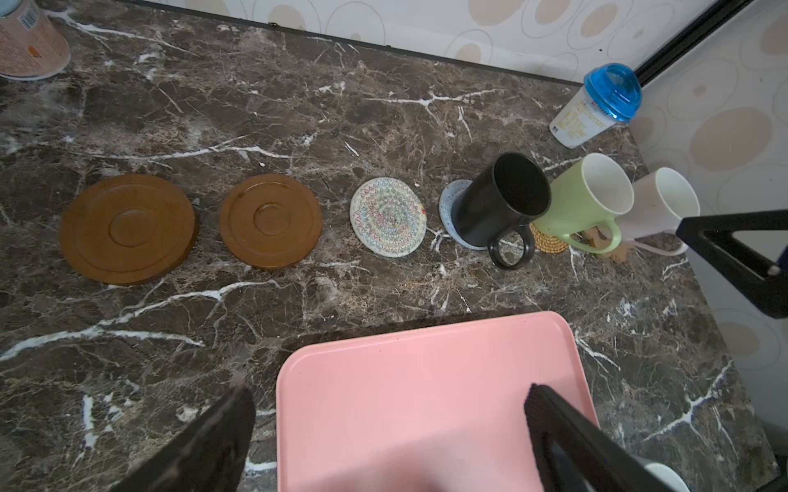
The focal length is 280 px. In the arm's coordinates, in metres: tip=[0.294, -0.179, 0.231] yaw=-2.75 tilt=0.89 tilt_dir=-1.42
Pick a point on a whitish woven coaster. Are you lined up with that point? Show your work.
Whitish woven coaster: at (387, 216)
Where the gripper would land if it went straight down: (331, 378)
Offset right in the picture ≈ 0.058 m
Offset up in the picture ≈ 0.182 m
Picture right, in the arm's axes = (cos(yaw), sin(yaw)) = (cos(-2.75), sin(-2.75)) = (-0.924, -0.382)
Picture up, in the arm's axes = (-sin(yaw), cos(yaw)) = (0.382, -0.924)
Move = offset right * picture right + offset up * picture up = 0.058 * (-0.924, -0.382) + 0.182 * (0.382, -0.924) = (0.016, -0.190) m
New position = tip + move = (0.294, -0.179) + (0.016, -0.190) = (0.310, -0.369) m
Distance to move = sqrt(0.016^2 + (-0.190)^2) = 0.191 m
Lined up (within 0.02 m)? 0.191 >= 0.02, so no
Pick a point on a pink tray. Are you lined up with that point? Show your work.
Pink tray: at (426, 375)
Where the gripper would land if it went straight down: (331, 378)
Offset right in the picture ≈ 0.108 m
Offset up in the picture ≈ 0.001 m
Picture right, in the arm's axes = (cos(yaw), sin(yaw)) = (cos(-2.75), sin(-2.75)) = (-0.924, -0.382)
Picture up, in the arm's axes = (-sin(yaw), cos(yaw)) = (0.382, -0.924)
Move = offset right * picture right + offset up * picture up = 0.108 * (-0.924, -0.382) + 0.001 * (0.382, -0.924) = (-0.099, -0.042) m
New position = tip + move = (0.294, -0.179) + (-0.099, -0.042) = (0.195, -0.221) m
Distance to move = sqrt((-0.099)^2 + (-0.042)^2) = 0.108 m
Lined up (within 0.02 m)? 0.108 >= 0.02, so no
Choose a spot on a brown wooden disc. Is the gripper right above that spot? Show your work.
Brown wooden disc: at (270, 222)
Where the gripper would land if it went straight down: (331, 378)
Offset right in the picture ≈ -0.082 m
Offset up in the picture ≈ 0.155 m
Picture right, in the arm's axes = (cos(yaw), sin(yaw)) = (cos(-2.75), sin(-2.75)) = (-0.924, -0.382)
Picture up, in the arm's axes = (-sin(yaw), cos(yaw)) = (0.382, -0.924)
Move = offset right * picture right + offset up * picture up = -0.082 * (-0.924, -0.382) + 0.155 * (0.382, -0.924) = (0.135, -0.112) m
New position = tip + move = (0.294, -0.179) + (0.135, -0.112) = (0.429, -0.291) m
Distance to move = sqrt(0.135^2 + (-0.112)^2) = 0.175 m
Lined up (within 0.02 m)? 0.175 >= 0.02, so no
